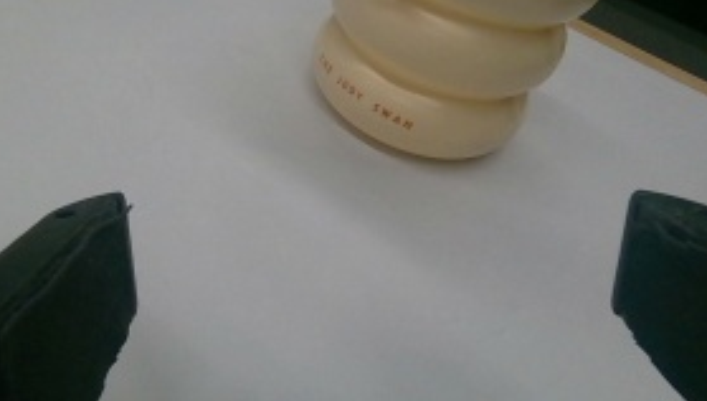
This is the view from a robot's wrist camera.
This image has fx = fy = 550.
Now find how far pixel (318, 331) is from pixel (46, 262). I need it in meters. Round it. 0.11 metres.
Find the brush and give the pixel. Not in the image.
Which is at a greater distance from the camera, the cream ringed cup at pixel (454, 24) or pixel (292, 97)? Pixel (292, 97).
